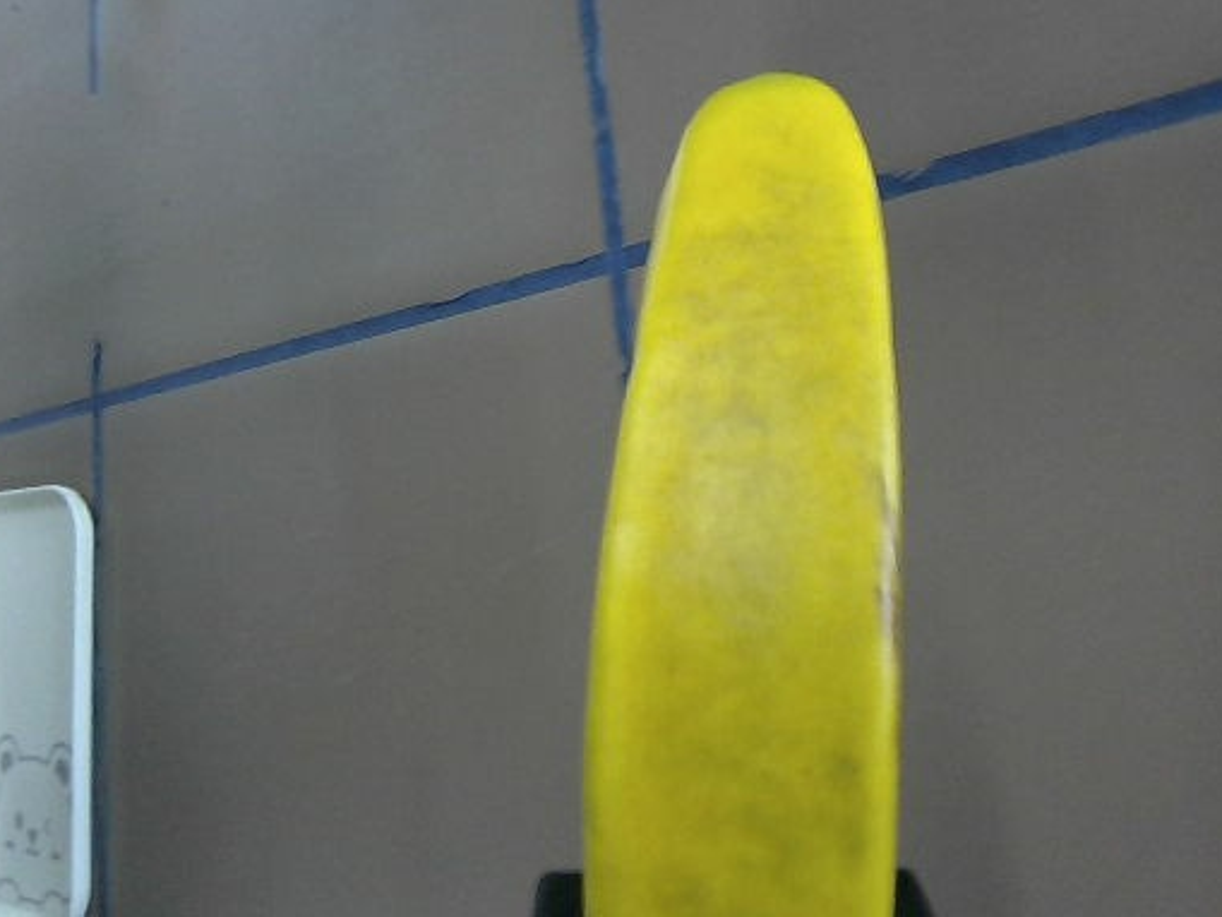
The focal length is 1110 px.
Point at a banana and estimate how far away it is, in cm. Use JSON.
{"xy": [743, 735], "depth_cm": 10.3}
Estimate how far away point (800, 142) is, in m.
0.132
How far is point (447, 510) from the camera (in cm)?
51.2
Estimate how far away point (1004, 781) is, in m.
0.359
